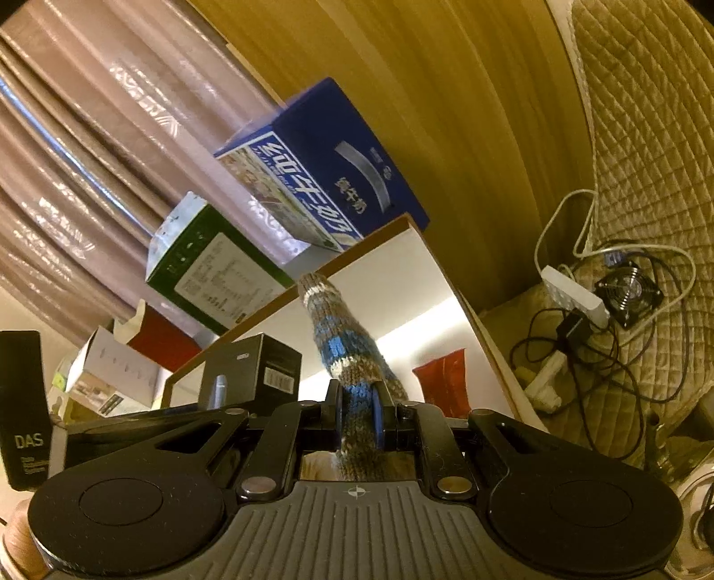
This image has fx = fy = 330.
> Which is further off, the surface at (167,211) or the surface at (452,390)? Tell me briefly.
The surface at (167,211) is the more distant one.
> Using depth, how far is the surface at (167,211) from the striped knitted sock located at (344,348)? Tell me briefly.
I'd say 1.389 metres.
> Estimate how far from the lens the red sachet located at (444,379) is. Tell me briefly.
Roughly 0.257 metres from the viewpoint.
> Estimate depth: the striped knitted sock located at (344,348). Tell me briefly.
Roughly 0.134 metres from the viewpoint.
